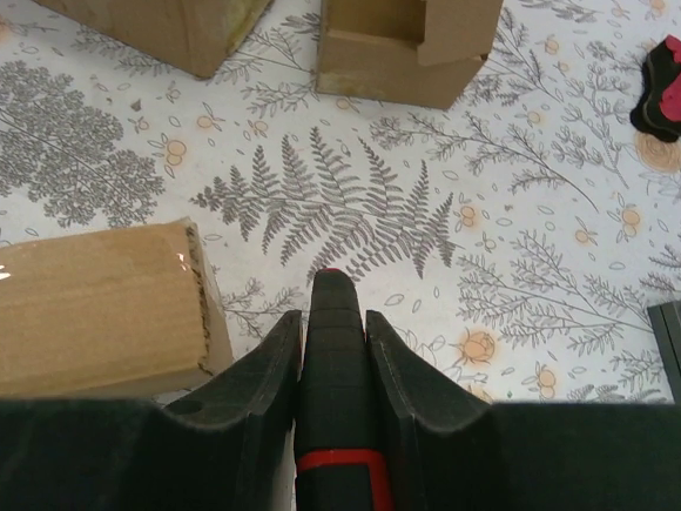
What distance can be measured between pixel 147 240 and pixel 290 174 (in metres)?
0.134

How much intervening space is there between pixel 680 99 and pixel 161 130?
35.0 cm

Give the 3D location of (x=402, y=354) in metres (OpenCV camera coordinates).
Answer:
(0.014, 0.022, 0.105)

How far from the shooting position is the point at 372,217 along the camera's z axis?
27.9 centimetres

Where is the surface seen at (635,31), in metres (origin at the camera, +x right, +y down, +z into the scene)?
(0.233, -0.177, 0.364)

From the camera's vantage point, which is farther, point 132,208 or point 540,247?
point 540,247

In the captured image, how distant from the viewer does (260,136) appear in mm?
284

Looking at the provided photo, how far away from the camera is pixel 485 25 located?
24.1cm

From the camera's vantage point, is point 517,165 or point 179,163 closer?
point 179,163

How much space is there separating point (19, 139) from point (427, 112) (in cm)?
24.8

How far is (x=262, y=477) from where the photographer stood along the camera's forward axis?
0.070 m

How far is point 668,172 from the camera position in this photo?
0.326 metres

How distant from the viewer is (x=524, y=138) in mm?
315

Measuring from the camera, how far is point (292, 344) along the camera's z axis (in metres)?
0.113

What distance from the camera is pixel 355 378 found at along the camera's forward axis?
0.105 meters

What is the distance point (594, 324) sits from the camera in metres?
0.281

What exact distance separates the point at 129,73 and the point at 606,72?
336 mm

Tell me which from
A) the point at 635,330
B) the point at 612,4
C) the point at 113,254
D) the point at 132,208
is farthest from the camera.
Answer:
the point at 612,4

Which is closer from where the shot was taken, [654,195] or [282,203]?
[282,203]

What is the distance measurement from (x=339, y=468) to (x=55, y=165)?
0.838ft

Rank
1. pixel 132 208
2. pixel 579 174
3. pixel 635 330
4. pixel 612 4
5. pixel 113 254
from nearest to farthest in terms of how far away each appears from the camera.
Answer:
pixel 113 254
pixel 132 208
pixel 635 330
pixel 579 174
pixel 612 4

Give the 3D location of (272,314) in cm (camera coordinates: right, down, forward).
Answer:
(-3.7, 3.2, 25.3)

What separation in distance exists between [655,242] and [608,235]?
35 millimetres
